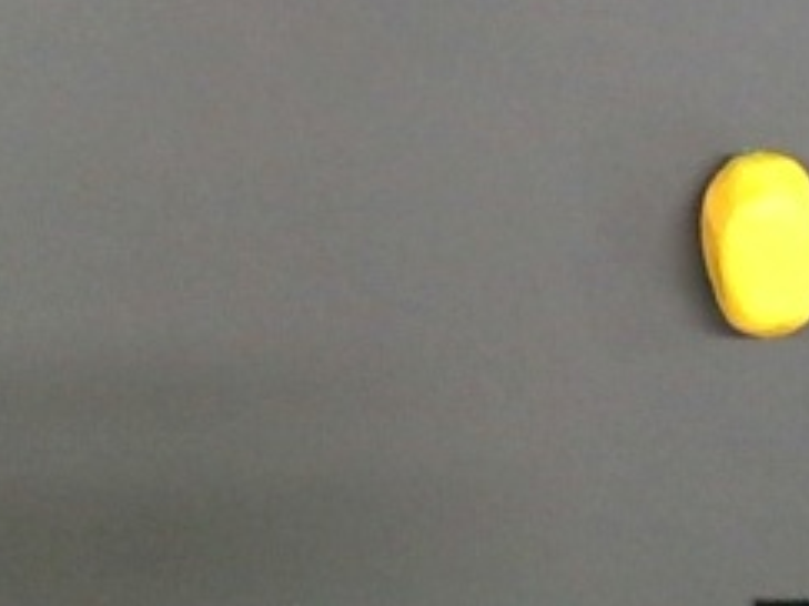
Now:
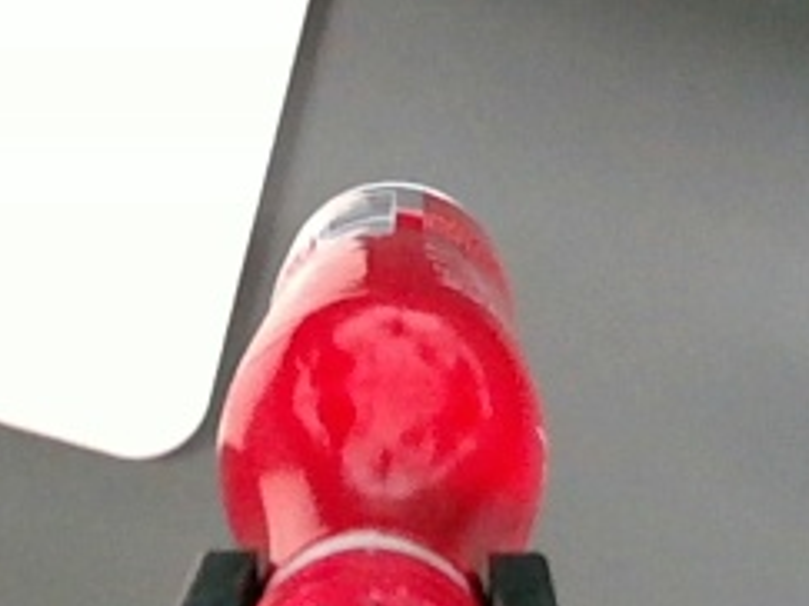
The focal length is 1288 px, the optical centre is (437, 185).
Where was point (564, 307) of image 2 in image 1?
out of view
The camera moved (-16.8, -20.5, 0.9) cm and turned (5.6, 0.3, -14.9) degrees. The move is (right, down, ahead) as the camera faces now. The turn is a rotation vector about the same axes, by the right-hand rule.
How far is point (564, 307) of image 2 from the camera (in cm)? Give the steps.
Match in image 1: out of view, so can't triangulate
Estimated depth ≈ 56.0 cm
